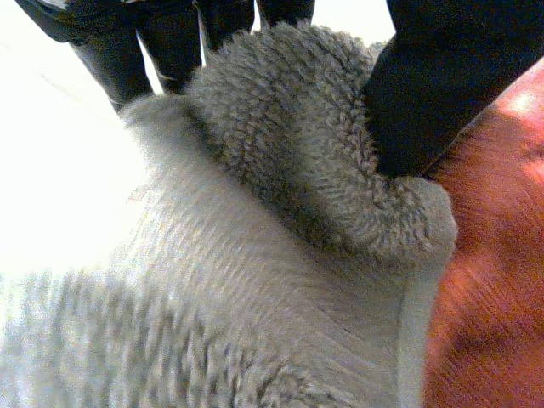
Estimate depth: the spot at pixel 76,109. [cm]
Its depth is about 40.2cm.

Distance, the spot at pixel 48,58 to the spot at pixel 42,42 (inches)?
About 0.8in apart.

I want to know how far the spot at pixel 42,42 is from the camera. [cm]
Close to 41.7cm.

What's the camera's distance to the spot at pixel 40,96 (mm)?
391mm or so.

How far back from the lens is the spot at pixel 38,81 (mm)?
Its depth is about 409mm.

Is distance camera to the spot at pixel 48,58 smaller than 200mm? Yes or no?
No.

